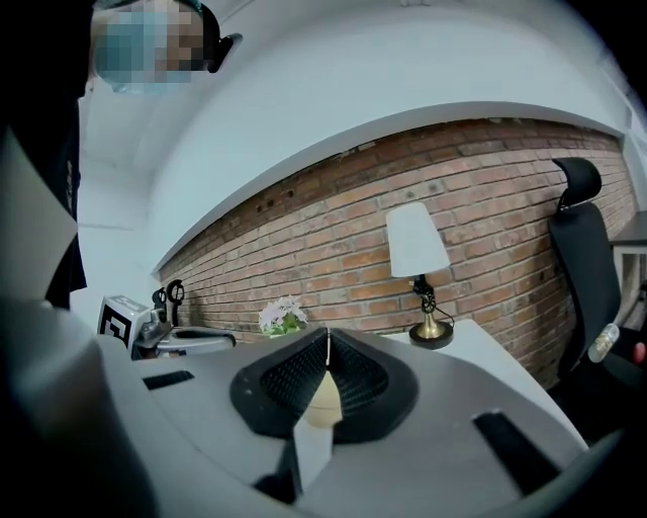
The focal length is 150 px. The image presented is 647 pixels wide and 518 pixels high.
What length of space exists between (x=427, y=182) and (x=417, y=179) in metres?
0.04

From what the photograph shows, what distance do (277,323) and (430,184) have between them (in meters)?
0.73

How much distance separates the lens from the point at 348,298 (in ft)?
1.82

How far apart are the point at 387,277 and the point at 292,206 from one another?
0.48 m

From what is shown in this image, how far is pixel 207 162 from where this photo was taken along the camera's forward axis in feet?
2.24

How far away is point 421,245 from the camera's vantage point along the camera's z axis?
0.33 meters

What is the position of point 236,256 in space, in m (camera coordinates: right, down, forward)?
(-0.512, 0.001, 0.799)

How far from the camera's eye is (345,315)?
0.56m

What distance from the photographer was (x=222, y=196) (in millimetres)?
625

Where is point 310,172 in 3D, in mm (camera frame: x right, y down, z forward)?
(-64, -362, 610)

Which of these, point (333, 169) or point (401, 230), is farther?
point (333, 169)

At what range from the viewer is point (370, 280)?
20.57 inches

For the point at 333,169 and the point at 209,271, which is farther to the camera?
the point at 209,271

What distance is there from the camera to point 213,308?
0.92m

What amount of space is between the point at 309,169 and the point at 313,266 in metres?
0.42

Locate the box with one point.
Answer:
[321, 398]

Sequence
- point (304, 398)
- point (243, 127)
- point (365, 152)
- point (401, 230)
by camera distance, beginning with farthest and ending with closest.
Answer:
point (243, 127)
point (365, 152)
point (401, 230)
point (304, 398)

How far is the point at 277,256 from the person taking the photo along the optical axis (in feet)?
2.23
